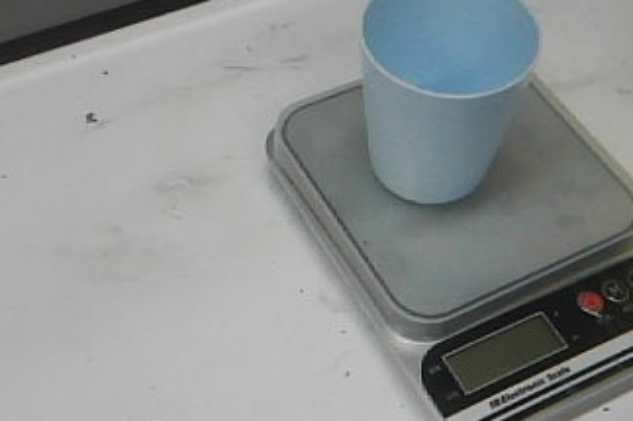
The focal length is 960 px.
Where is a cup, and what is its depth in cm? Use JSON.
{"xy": [449, 40], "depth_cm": 43.1}
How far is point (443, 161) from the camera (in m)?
0.413
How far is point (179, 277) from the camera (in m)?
0.464
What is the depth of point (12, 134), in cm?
51.2
